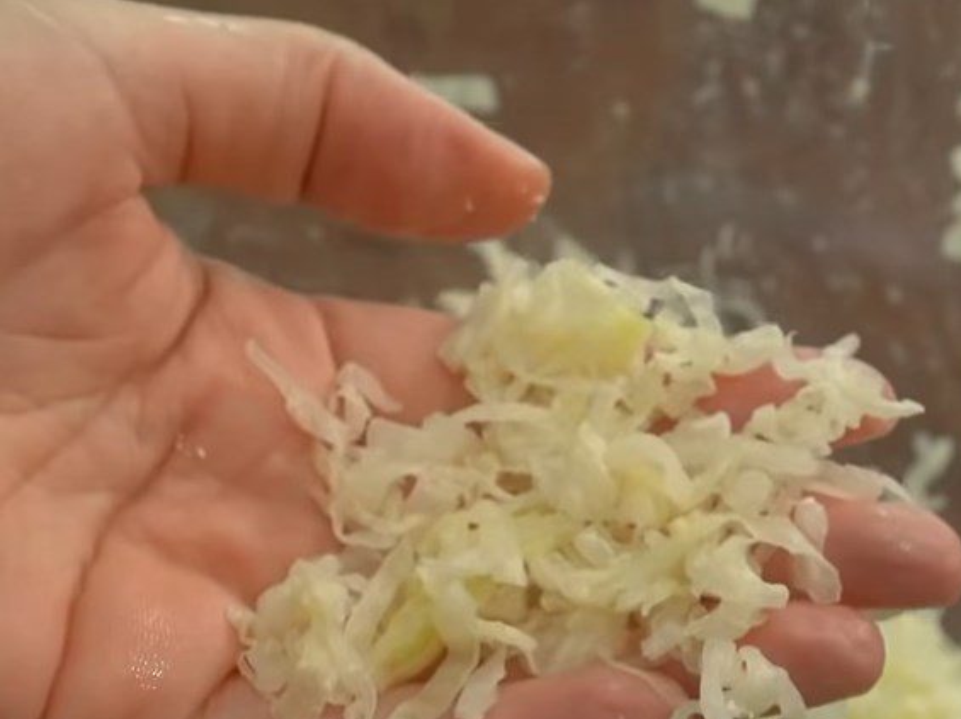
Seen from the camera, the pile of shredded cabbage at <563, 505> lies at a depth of 370 millimeters.
